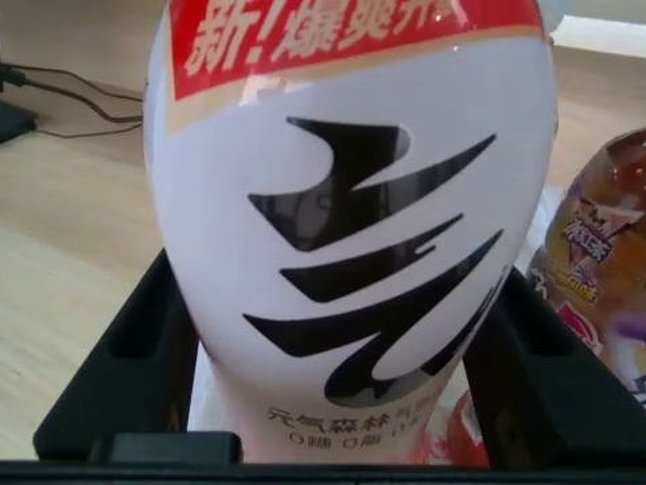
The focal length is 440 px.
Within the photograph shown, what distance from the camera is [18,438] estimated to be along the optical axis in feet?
0.73

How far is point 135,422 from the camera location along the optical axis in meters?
0.07

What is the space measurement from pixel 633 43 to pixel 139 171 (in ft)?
1.31

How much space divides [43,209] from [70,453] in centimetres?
36.8

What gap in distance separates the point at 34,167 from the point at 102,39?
20.4 cm

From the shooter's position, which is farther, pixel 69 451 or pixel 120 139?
pixel 120 139

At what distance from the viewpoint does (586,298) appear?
5.68 inches

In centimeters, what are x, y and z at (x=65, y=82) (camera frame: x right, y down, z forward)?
(-33.1, -20.5, 54.4)

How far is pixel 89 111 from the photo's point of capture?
1.613ft

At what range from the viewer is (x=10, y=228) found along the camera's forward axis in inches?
13.44

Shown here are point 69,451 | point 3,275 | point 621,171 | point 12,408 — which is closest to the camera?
point 69,451

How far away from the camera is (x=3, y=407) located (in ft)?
0.76

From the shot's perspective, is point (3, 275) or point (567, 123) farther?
point (567, 123)

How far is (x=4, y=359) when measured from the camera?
255 mm

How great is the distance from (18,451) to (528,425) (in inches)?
9.80

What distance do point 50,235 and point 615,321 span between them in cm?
36.7

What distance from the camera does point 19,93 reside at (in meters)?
0.51

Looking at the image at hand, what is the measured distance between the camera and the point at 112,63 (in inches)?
20.91

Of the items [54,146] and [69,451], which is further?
[54,146]

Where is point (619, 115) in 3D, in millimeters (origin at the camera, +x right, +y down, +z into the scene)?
(245, -106, 384)

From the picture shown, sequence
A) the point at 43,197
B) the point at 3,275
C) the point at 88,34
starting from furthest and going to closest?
1. the point at 88,34
2. the point at 43,197
3. the point at 3,275

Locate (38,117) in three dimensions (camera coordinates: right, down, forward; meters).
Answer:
(-0.319, -0.140, 0.472)
